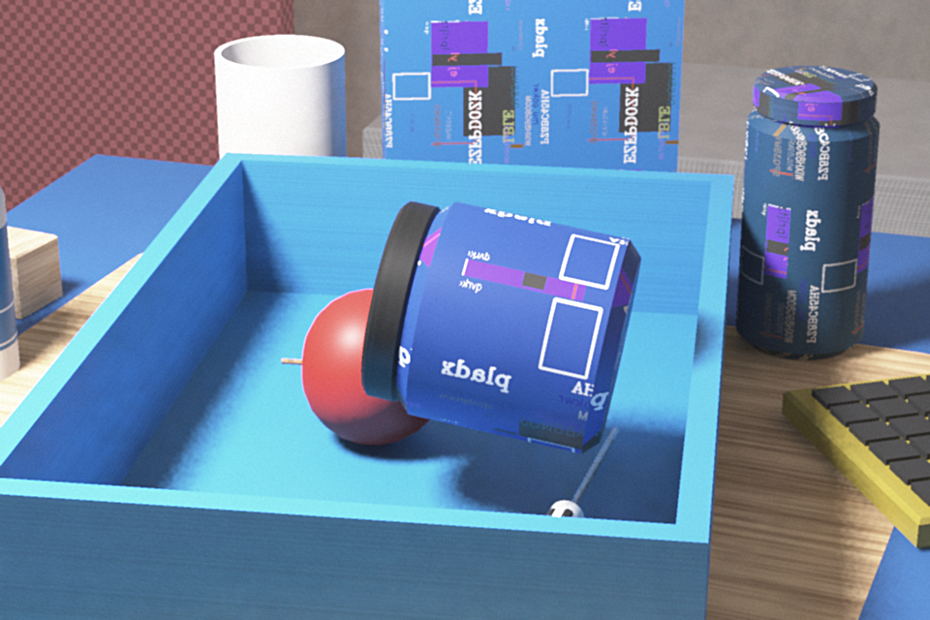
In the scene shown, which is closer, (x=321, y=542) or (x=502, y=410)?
(x=321, y=542)

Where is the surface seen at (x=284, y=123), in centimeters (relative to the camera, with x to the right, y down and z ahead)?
(-9.6, -9.9, 108.1)

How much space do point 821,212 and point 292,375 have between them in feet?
0.856

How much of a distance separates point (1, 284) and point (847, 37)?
9.956ft

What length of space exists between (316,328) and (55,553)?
202mm

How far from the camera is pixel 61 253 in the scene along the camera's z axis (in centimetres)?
112.2

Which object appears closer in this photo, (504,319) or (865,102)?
(504,319)

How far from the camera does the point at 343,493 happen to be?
33.50 inches

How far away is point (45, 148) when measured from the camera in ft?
10.005

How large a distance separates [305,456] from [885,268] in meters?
0.378

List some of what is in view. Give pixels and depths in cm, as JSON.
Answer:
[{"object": "jar", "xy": [807, 211], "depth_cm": 95.0}]

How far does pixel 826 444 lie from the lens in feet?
2.893

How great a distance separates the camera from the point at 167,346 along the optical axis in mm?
918

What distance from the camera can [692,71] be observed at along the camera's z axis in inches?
111.93

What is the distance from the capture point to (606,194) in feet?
3.325

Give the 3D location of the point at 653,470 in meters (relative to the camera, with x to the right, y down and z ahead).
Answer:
(0.081, 0.069, 0.871)

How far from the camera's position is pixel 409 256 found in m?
0.784

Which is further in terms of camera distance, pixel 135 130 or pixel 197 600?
pixel 135 130
